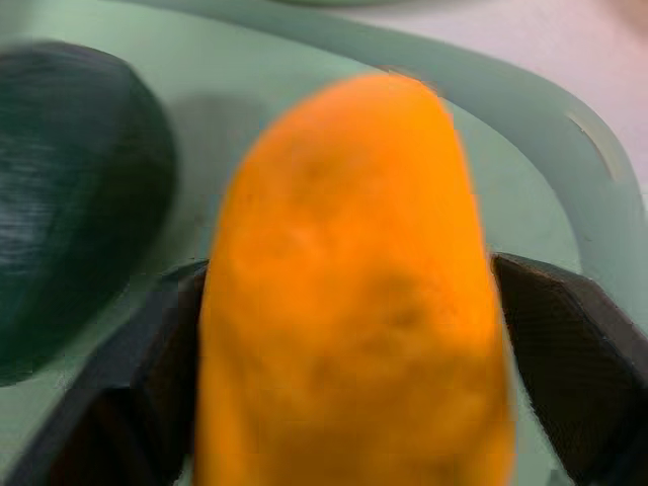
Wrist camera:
> Camera-to-yellow fruit located at (355, 305) range? Measure in cm. Number only.
6.4
> which is deeper the point at (558, 79) or the point at (76, 54)
point at (558, 79)
> How much farther away does the point at (26, 127) sit than the point at (412, 391)? Measure in cm. Number only.
2.1
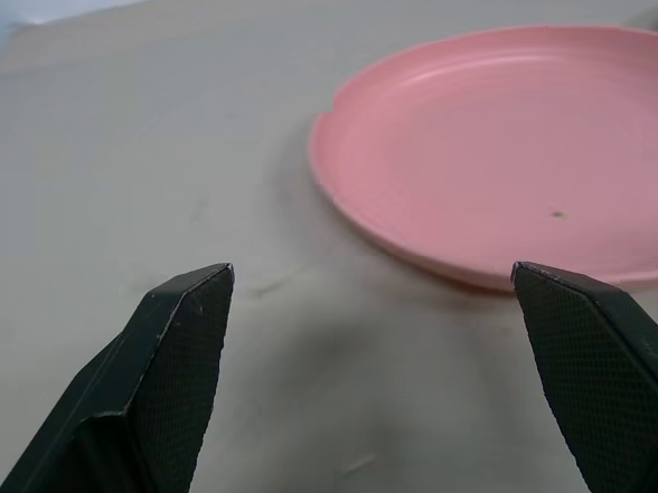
> Camera-to-pink plate located at (514, 161) range? Measure in cm. Number only.
19.7
> which is deeper the point at (375, 244) or the point at (166, 349)
point at (375, 244)
> How much farther away does the point at (389, 89) sit than the point at (575, 331)? Measure in cm. Number only.
17.3
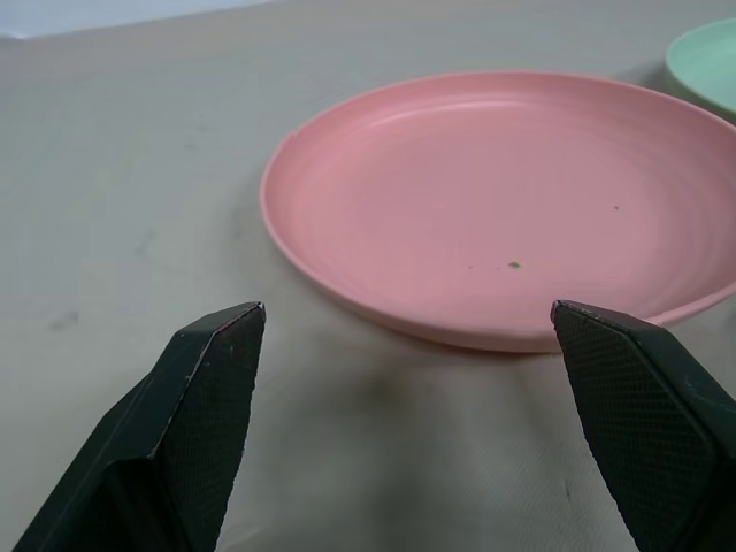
> Camera-to-pink plate located at (506, 196) range? Measure in cm. Number only.
20.1
> which is deeper the point at (434, 454) or the point at (245, 260)
point at (245, 260)
> How much farther away does the point at (73, 331) sit than the point at (546, 487)? Measure in cm. Number only.
5.5
